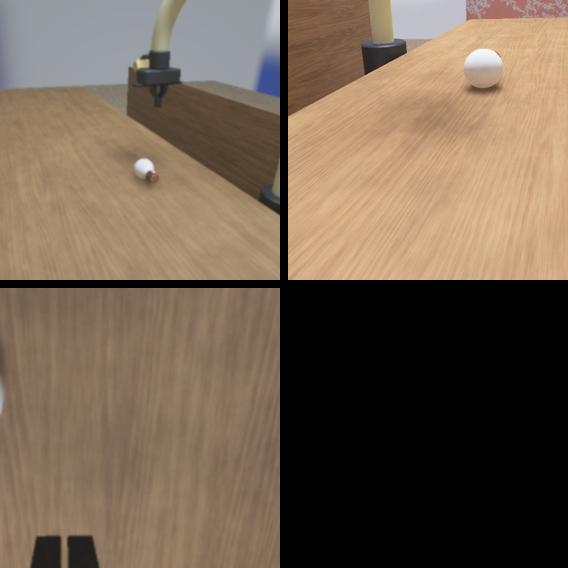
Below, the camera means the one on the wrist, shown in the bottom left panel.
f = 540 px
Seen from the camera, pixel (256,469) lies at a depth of 0.322 m.
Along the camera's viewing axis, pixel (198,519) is 0.333 m out.
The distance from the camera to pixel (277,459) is 0.320 m.
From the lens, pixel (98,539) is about 0.329 m away.
